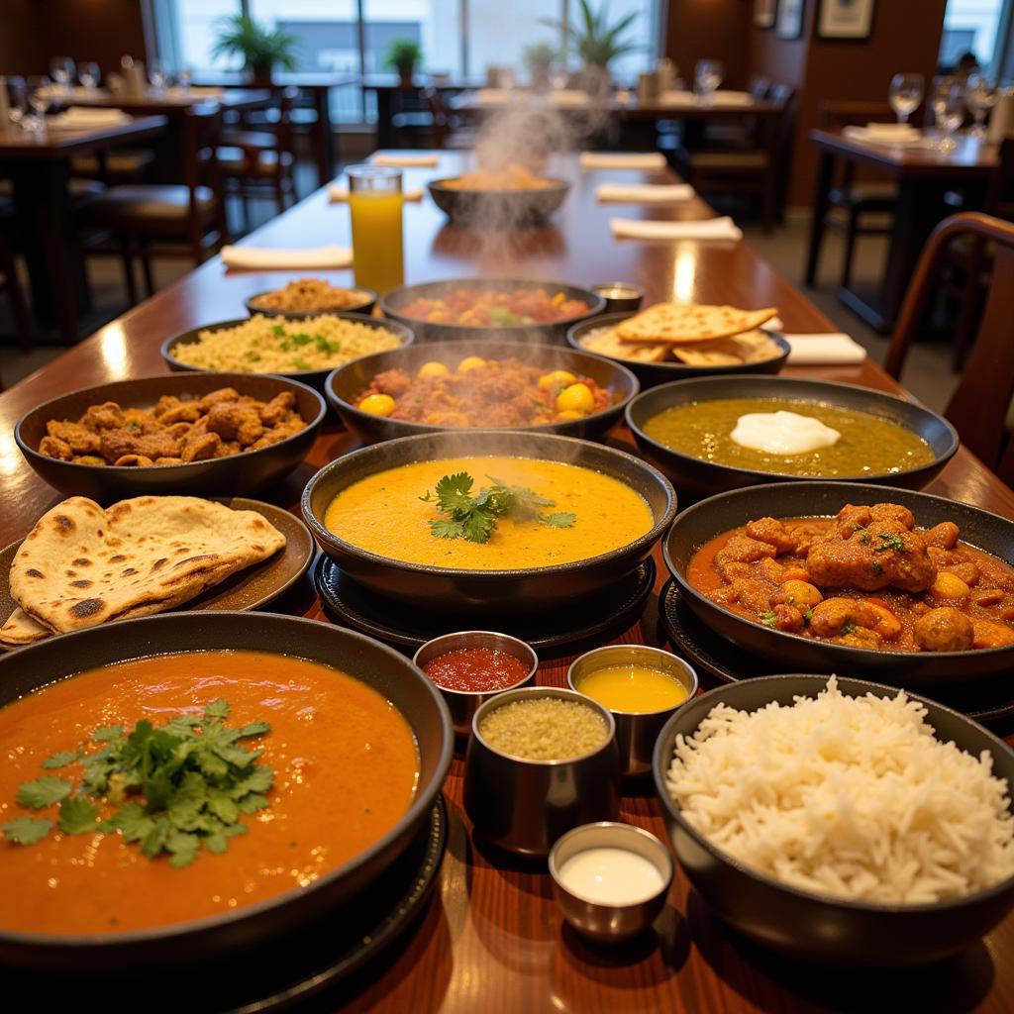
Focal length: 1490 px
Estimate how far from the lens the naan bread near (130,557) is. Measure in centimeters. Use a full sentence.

In this image, the depth of the naan bread near (130,557) is roughly 90.6 cm.

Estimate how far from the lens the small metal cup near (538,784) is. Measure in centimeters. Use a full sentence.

In this image, the depth of the small metal cup near (538,784) is roughly 70.9 cm.

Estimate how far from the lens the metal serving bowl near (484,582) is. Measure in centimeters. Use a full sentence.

In this image, the depth of the metal serving bowl near (484,582) is roughly 81.9 cm.

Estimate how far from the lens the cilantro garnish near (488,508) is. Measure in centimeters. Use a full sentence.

In this image, the depth of the cilantro garnish near (488,508) is roughly 91.7 cm.

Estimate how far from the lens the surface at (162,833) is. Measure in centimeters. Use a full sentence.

In this image, the depth of the surface at (162,833) is roughly 68.8 cm.

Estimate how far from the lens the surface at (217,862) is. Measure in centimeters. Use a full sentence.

In this image, the depth of the surface at (217,862) is roughly 68.3 cm.

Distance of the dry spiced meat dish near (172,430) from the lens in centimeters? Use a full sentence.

The distance from the camera to the dry spiced meat dish near (172,430) is 105.1 cm.

